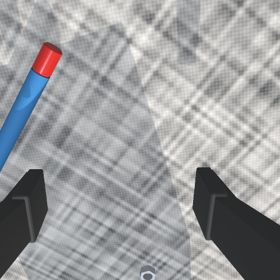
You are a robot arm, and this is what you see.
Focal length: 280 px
If the hand keeps moving straight where it points, how far until the fingertips are level with the nut?
Answer: 2.7 cm
Operator question: is the pen on the right of the gripper? Answer yes or no.
Answer: no
Estimate the sideways and vertical offset of the nut from the gripper's line of sight.
Answer: right 1.8 cm, down 8.0 cm
What's the forward offset of the pen from the fingertips along the tool axis?
Answer: 2.2 cm
Up or down, going by the wrist camera, to point the end effector at the pen?
Answer: up
